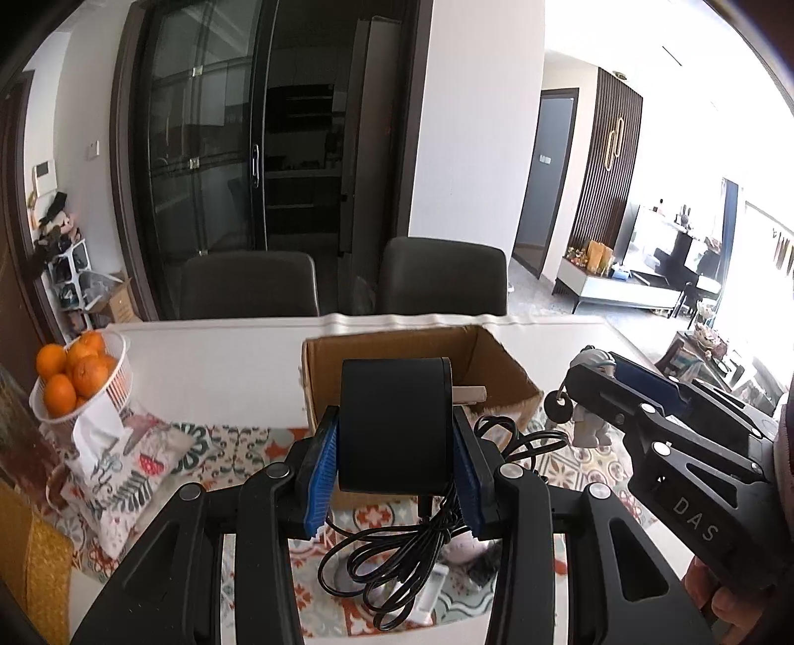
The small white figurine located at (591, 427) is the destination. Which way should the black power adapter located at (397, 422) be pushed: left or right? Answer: right
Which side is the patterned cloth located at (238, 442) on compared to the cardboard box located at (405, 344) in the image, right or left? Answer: left
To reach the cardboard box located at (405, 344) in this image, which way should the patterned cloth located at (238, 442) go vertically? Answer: up
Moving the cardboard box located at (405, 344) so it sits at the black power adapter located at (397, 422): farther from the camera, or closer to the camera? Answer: closer
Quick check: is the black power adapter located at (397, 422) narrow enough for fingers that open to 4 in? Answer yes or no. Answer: yes
